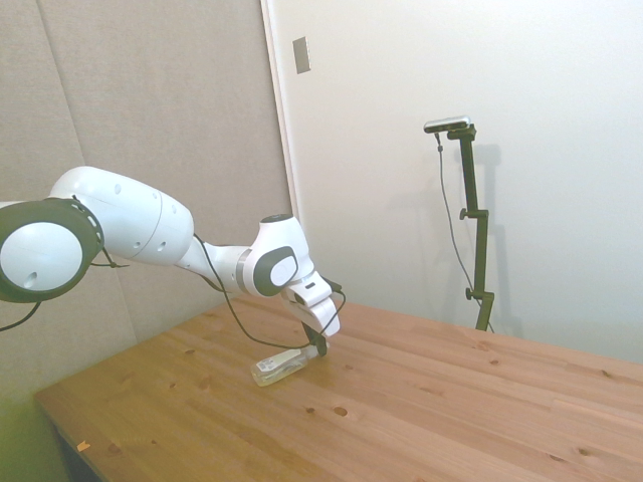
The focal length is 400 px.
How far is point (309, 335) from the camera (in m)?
0.919
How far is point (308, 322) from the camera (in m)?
0.861
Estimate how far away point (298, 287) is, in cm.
81.3
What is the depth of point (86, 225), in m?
0.441
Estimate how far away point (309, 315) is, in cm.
83.8
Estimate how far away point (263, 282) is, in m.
0.720
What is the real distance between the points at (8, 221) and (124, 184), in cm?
15.5
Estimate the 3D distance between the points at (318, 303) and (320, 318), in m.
0.030
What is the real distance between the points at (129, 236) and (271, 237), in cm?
28.6
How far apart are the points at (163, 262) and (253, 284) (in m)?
0.180
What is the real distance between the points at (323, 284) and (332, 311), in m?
0.057
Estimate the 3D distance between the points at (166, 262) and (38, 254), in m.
0.208
